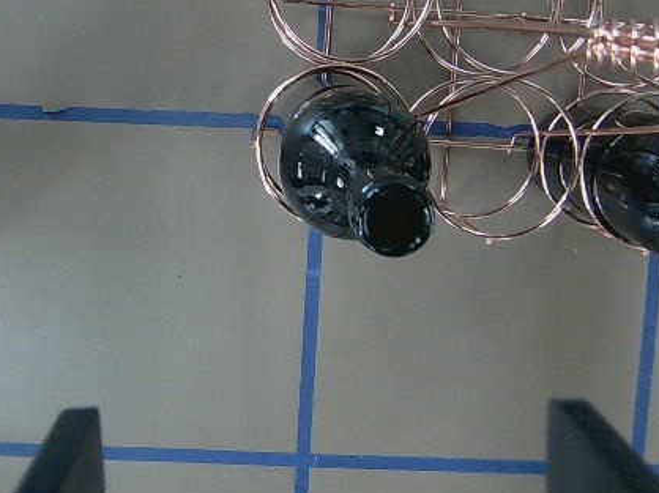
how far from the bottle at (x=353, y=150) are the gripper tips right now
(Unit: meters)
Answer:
About 0.174 meters
